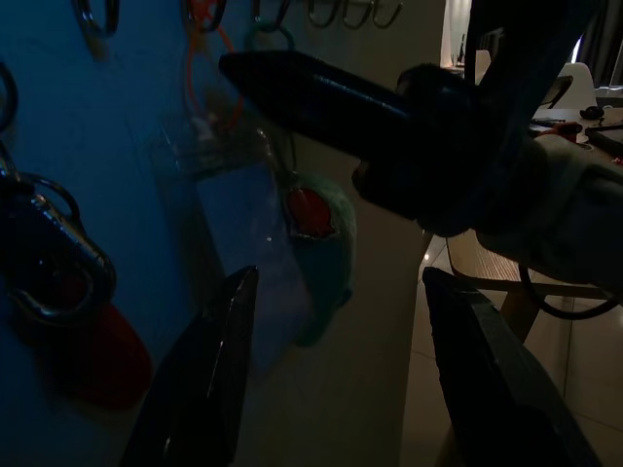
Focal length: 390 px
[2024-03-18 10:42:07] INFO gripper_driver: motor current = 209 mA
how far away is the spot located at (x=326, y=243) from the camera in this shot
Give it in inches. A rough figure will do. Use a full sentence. The z-distance from the camera to the spot located at (x=326, y=243) is 8 in.
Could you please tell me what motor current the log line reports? The log line reports a motor current of 209 mA.
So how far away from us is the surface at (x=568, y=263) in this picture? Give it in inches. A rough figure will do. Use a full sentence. The camera's distance to the surface at (x=568, y=263) comes out to 7 in.
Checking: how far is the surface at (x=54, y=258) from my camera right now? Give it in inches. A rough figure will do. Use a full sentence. The camera sees the surface at (x=54, y=258) at a depth of 4 in.
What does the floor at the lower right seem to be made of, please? Pale, smooth tiles
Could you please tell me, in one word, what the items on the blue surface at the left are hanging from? Hooks
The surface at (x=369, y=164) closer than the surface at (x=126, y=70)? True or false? false
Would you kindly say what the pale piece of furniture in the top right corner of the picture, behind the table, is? A white chair
